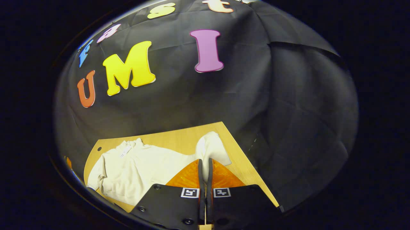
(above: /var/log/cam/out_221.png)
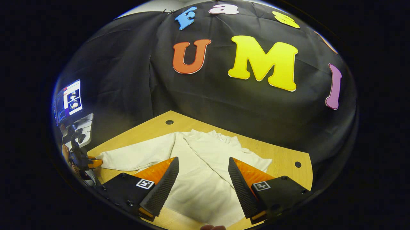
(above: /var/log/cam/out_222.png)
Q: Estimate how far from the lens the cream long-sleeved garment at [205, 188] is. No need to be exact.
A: about 10 inches
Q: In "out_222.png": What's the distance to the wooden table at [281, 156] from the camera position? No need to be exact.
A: about 16 inches
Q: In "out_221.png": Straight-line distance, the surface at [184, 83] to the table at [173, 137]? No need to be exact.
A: about 14 inches
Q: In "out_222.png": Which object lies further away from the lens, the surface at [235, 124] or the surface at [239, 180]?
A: the surface at [235, 124]
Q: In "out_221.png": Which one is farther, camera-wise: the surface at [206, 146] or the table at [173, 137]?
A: the table at [173, 137]
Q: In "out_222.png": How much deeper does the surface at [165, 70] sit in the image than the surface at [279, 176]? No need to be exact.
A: about 16 inches
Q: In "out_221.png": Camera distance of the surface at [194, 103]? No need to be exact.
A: about 23 inches
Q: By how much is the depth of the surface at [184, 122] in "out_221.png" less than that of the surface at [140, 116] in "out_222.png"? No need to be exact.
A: 9 inches
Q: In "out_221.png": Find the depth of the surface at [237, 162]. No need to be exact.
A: about 15 inches
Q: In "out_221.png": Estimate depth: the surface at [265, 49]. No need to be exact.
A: about 17 inches
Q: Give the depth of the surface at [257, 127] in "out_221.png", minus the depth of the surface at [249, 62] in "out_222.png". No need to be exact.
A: 13 inches
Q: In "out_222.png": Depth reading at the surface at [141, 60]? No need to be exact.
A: about 24 inches
